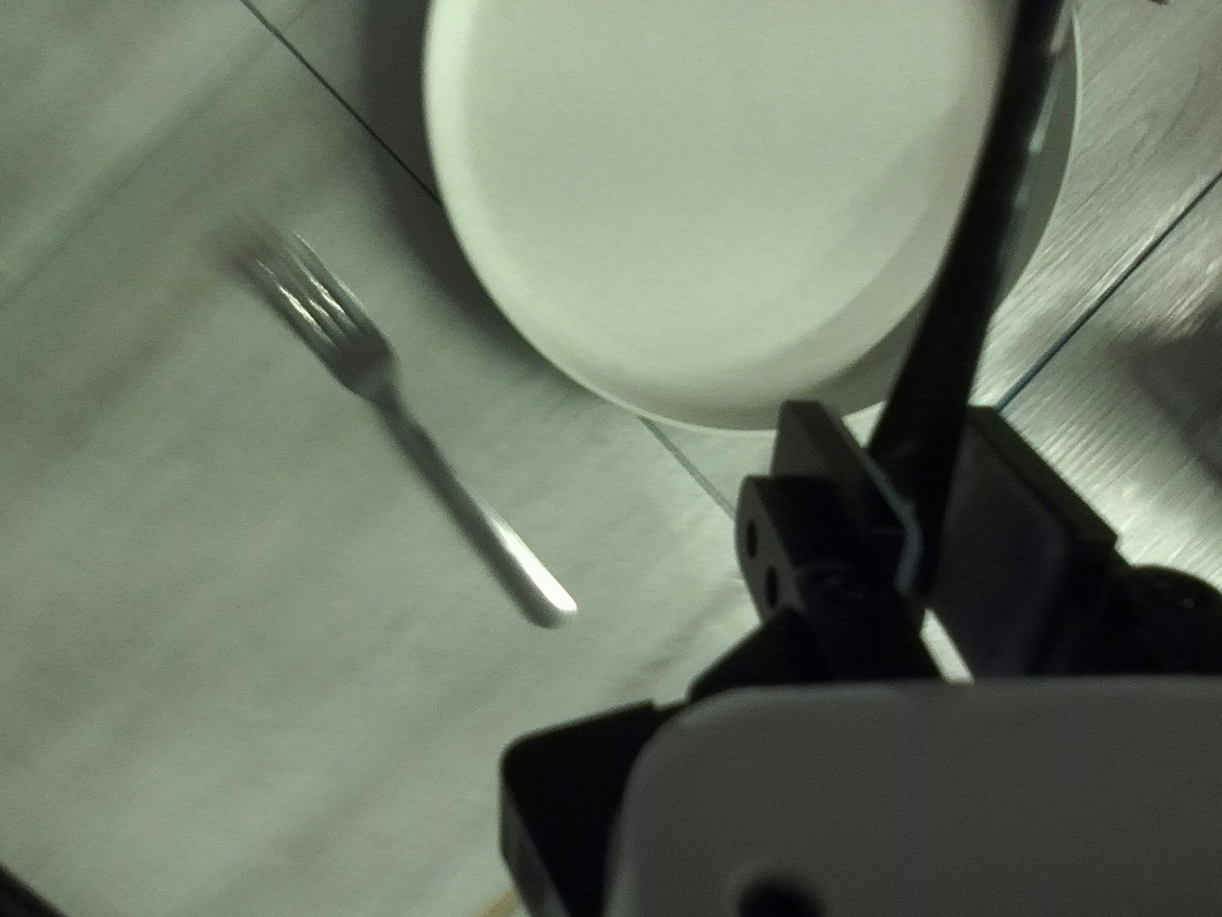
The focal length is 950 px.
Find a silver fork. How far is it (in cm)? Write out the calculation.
Location: (316, 303)
Edge pixels: (261, 236), (570, 617)
Size in the image = sqrt((570 - 261)**2 + (617 - 236)**2) = 491 px
True size ~ 18.9 cm
Distance from the camera = focal length * true size / size in the image = 950 * 18.9 / 491 = 36.6 cm
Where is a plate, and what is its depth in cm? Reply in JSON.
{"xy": [705, 154], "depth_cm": 36.9}
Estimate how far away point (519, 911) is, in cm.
39.6
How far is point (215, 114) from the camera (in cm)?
34.3
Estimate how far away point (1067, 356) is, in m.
0.405
